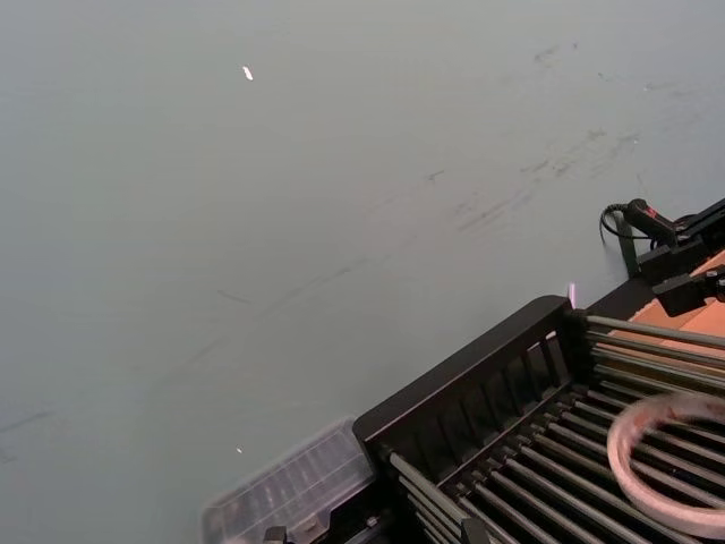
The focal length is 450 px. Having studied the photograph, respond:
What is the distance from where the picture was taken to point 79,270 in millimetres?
367

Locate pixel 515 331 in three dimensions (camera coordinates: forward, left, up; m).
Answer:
(0.424, -0.141, -0.056)

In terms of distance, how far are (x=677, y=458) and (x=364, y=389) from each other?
27.7 cm

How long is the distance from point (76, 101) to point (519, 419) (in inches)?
18.23

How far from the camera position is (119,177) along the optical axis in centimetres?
35.8

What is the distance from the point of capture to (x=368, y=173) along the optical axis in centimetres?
43.1

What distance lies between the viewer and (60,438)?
0.392 m

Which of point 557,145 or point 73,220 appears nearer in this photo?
point 73,220

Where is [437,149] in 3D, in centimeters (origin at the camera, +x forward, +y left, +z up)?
(45.9, -7.3, 12.6)

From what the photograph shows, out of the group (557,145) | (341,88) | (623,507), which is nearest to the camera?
(623,507)

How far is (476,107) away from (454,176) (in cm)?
7.5

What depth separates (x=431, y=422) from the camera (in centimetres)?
40.1

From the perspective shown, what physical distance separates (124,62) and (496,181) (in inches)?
14.61

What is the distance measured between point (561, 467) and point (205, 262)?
34.7 cm

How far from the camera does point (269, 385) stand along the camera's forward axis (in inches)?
17.31

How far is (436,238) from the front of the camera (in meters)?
0.479

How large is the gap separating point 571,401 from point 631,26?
0.449 meters

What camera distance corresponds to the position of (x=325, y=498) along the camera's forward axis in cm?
39.2

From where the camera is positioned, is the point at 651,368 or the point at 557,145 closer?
the point at 651,368

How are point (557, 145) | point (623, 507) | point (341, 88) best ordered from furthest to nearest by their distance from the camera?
point (557, 145) → point (341, 88) → point (623, 507)

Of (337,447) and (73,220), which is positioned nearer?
(73,220)

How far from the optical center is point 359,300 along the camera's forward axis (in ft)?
1.489

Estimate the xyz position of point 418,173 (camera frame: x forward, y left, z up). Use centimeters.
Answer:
(45.5, -5.3, 9.9)
